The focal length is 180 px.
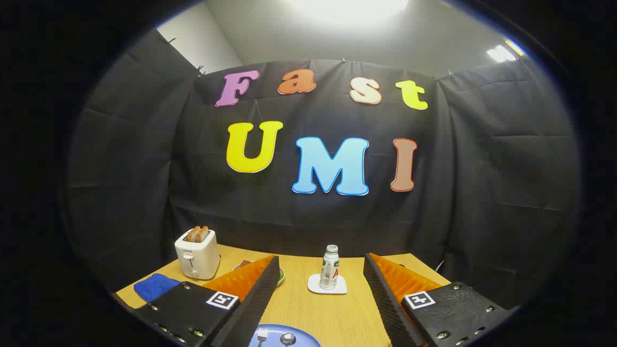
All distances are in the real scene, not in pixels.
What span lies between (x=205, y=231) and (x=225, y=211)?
26.5 centimetres

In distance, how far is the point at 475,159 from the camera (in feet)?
1.911

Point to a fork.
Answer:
(261, 338)

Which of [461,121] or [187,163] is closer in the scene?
[461,121]

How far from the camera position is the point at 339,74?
853mm

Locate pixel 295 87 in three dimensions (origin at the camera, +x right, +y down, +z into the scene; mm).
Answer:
(-82, -549, 870)

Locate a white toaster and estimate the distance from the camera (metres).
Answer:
(197, 254), 0.454 metres

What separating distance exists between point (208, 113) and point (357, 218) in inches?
43.58

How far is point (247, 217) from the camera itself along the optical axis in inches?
32.83

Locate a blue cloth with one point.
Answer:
(154,287)

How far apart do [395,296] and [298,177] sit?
2.500 feet

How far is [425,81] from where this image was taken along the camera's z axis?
31.33 inches

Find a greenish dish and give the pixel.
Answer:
[281,276]

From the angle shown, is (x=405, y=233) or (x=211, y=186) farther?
(x=211, y=186)

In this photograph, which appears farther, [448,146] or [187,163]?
[187,163]

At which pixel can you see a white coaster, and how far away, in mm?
(314, 285), 508 mm

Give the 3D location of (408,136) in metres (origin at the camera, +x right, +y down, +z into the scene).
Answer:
(0.498, -0.226, 0.779)

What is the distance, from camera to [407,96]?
80.4 centimetres

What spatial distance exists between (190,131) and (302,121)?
73.3 centimetres

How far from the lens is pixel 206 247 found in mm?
500

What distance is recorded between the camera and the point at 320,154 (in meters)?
0.816

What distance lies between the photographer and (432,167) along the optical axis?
28.79 inches
